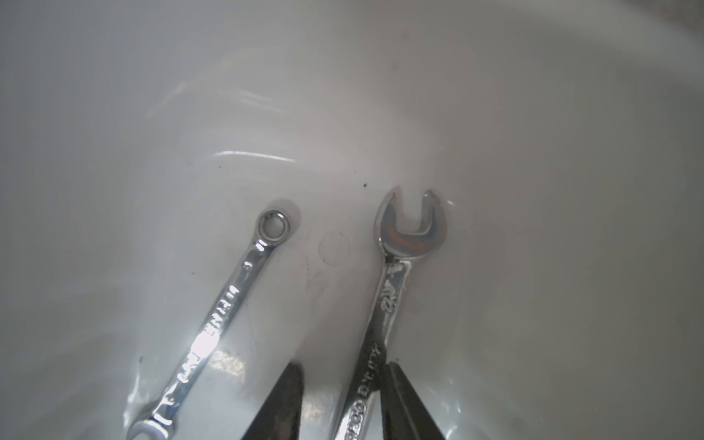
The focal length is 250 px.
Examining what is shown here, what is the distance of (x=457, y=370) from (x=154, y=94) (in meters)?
0.149

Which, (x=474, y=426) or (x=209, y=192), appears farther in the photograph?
(x=474, y=426)

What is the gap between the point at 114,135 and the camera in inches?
3.15

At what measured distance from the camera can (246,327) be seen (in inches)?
3.67

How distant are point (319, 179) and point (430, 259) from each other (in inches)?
2.08

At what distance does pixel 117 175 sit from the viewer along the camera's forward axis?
0.264 feet

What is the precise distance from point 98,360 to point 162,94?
0.089 meters

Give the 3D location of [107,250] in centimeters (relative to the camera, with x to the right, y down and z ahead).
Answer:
(-7.9, 0.7, 8.2)

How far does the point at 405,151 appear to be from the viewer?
9.3 centimetres

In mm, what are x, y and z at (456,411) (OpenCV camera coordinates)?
(49, 74, 107)

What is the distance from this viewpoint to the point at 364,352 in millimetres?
98

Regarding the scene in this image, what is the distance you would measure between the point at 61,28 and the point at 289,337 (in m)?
0.120

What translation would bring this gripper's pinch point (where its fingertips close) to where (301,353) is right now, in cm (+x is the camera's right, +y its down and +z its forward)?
(-1.7, -0.5, 0.2)

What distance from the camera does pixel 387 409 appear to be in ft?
0.279

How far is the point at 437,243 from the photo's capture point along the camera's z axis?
0.099 metres

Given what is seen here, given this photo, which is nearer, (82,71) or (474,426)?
(82,71)

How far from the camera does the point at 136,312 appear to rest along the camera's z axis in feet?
0.287

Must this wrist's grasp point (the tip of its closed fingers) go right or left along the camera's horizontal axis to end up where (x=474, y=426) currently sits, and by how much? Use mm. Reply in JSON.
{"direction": "right", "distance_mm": 57}

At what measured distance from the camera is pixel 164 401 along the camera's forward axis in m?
0.092

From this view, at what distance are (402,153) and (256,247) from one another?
63 millimetres

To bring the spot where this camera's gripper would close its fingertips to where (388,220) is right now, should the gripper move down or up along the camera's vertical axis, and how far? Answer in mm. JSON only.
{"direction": "up", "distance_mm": 53}

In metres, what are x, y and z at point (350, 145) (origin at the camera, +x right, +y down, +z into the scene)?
(0.002, -0.028, 0.090)

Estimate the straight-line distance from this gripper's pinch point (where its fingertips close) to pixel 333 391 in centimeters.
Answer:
1.3

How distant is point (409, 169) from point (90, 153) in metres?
0.108
